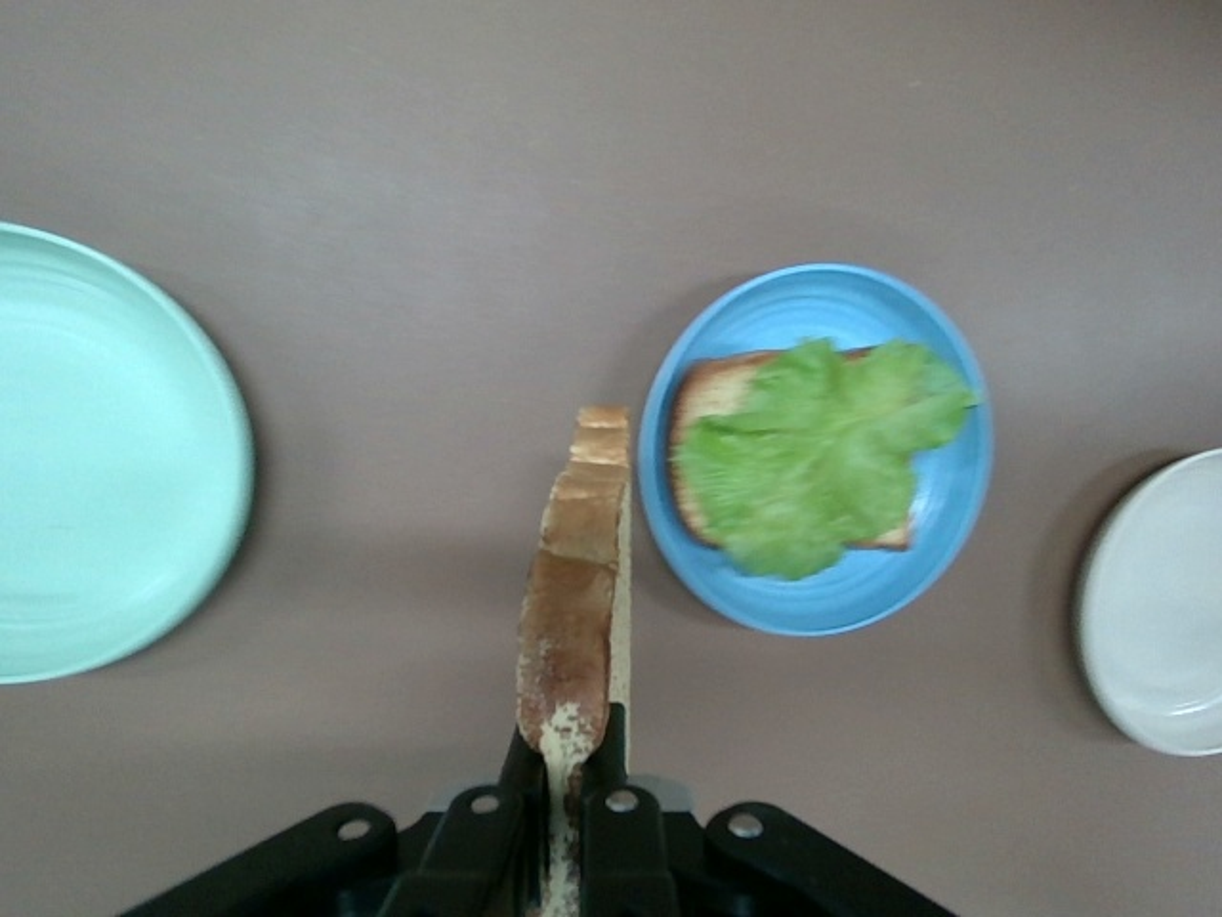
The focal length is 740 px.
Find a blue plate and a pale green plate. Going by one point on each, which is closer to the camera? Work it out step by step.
Blue plate: pixel (955, 516), depth ≈ 41.9 cm
Pale green plate: pixel (115, 461), depth ≈ 34.1 cm
Compare the depths: 34.1 < 41.9
Answer: pale green plate
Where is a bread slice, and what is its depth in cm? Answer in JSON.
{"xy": [569, 591], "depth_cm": 13.5}
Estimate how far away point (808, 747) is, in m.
0.44
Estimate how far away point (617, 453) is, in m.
0.17
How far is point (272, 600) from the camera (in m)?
0.37
